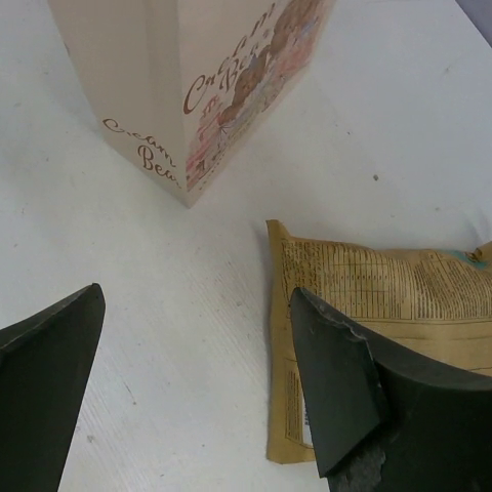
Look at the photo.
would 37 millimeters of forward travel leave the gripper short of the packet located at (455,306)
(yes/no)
yes
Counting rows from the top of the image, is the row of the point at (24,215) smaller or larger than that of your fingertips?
smaller
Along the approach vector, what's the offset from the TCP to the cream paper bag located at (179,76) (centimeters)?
11.3 centimeters
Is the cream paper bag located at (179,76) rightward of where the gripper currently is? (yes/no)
no
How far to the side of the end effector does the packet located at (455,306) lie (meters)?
0.193 meters to the right
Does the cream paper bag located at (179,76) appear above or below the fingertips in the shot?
above
